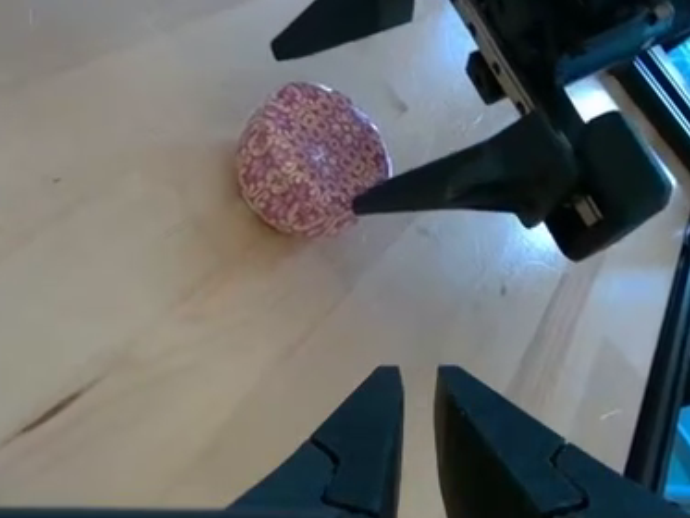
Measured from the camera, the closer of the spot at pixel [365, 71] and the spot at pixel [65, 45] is the spot at pixel [65, 45].
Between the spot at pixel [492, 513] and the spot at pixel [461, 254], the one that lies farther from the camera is the spot at pixel [461, 254].
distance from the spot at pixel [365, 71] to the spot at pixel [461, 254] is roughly 12.0 cm
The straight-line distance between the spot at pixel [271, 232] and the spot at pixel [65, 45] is 11.0 cm.
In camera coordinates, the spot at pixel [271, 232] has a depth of 26.2 cm.
